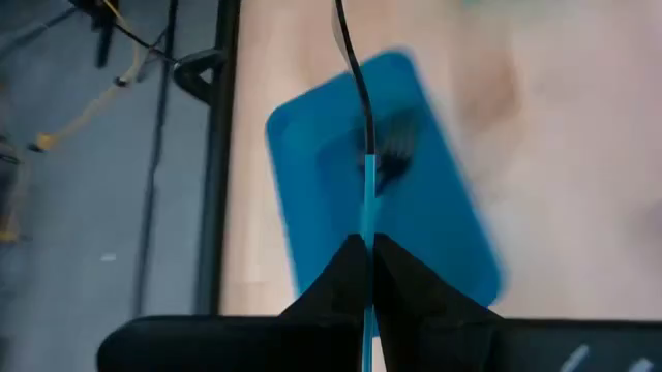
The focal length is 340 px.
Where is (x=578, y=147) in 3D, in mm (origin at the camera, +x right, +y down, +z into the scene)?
(174, -30, 236)

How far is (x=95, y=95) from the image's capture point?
226.1 centimetres

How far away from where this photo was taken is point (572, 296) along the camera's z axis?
215 millimetres

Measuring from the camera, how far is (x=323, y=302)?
0.062m

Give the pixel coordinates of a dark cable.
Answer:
[350, 52]

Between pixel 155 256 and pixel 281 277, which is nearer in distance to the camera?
pixel 281 277

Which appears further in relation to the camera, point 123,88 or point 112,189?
point 123,88

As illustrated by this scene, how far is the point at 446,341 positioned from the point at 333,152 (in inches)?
10.81

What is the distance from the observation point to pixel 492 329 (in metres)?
0.037

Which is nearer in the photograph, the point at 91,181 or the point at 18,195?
the point at 91,181

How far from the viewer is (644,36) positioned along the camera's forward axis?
23.8 cm

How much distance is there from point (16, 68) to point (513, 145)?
162.20 inches

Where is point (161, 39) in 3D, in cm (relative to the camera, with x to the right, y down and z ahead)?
(-108.9, -94.7, 209.9)

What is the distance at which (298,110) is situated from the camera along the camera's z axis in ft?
0.910

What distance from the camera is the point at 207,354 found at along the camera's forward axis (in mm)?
36

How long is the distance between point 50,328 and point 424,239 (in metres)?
2.317

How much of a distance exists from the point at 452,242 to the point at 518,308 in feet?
0.200

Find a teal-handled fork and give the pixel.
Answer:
(369, 196)

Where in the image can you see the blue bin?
(434,223)

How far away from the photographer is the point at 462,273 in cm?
24.5
